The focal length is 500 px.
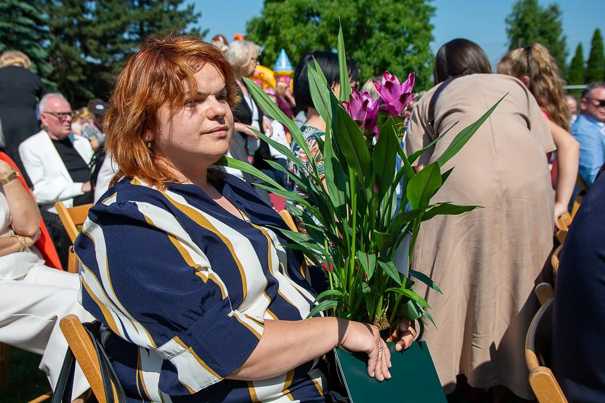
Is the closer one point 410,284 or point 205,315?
point 205,315

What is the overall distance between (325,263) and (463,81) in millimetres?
1312

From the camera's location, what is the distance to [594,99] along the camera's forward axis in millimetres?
4164

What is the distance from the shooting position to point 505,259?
2266 mm

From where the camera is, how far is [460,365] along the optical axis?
7.98ft

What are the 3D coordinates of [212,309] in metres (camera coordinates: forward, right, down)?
(1.15, -0.21, 0.25)

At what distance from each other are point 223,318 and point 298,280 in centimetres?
46

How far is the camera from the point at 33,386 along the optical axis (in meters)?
2.84

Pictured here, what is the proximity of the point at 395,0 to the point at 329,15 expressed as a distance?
4420 millimetres

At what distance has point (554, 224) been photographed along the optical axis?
2551 millimetres

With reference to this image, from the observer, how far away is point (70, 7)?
3291cm

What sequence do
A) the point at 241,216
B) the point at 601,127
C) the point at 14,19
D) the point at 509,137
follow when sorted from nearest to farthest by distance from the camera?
1. the point at 241,216
2. the point at 509,137
3. the point at 601,127
4. the point at 14,19

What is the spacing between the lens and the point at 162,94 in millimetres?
1340

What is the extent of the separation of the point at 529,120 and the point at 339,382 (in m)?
1.62

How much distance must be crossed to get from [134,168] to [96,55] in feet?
117

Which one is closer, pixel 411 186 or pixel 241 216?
pixel 411 186

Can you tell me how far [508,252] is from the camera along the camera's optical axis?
2254 mm

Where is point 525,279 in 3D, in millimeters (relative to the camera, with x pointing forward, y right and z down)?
(2250, 1011, 354)

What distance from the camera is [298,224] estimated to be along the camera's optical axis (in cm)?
246

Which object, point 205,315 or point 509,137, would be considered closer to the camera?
point 205,315

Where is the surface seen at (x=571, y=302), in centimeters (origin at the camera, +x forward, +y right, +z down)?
(128, 69, 26)

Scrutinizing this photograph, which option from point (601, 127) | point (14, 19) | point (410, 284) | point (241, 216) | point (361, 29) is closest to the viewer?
point (410, 284)

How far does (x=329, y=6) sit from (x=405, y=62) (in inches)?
224
